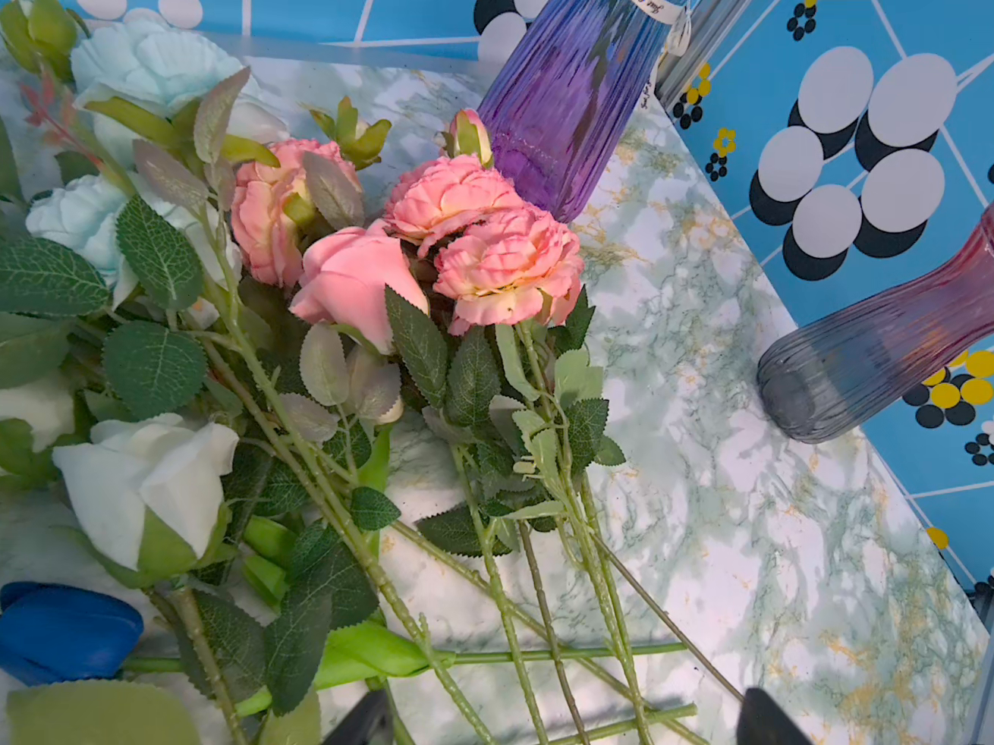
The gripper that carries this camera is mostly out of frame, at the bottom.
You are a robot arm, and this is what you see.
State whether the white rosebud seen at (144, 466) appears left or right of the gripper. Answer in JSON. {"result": "left"}
